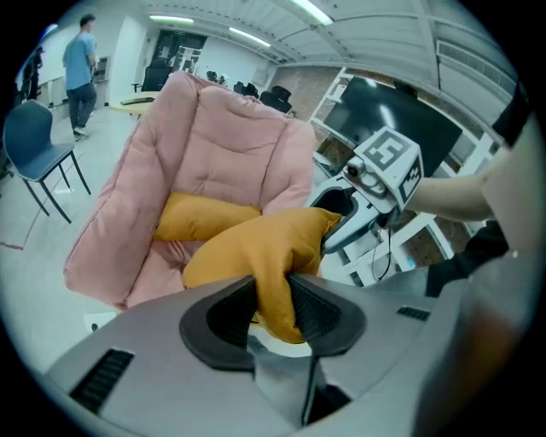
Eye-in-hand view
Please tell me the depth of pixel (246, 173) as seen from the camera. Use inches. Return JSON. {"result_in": 20.7}
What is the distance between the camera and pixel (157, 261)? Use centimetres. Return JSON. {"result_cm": 28.8}
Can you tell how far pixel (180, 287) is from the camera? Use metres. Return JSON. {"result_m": 0.291}
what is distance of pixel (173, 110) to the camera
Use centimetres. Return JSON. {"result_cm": 29.3}
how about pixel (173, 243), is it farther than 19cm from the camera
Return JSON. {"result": true}
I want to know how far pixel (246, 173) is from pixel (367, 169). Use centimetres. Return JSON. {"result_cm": 45.5}
